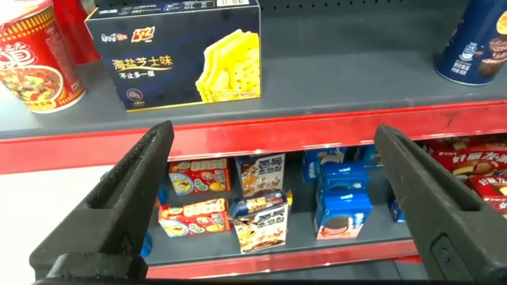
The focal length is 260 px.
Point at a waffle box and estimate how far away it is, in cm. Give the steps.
Position in the image: (178, 47)
Edge pixels: (102, 60), (259, 44)
Span in pixels = √((259 − 102)² + (60 − 44)²) = 158 px
Actual span ≈ 15.7 cm
Depth = focal length × actual span / span in pixels = 260 × 15.7 / 158 = 25.8 cm
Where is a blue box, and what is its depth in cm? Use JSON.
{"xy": [344, 209], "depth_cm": 51.7}
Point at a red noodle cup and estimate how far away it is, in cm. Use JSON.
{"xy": [40, 77], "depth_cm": 27.5}
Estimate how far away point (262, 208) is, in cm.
49.3
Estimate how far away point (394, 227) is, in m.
0.619
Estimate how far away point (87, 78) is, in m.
0.350
